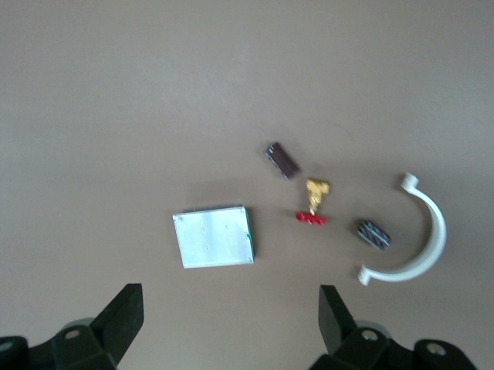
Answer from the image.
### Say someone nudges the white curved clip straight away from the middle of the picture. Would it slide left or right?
right

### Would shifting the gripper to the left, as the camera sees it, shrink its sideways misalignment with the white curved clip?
no

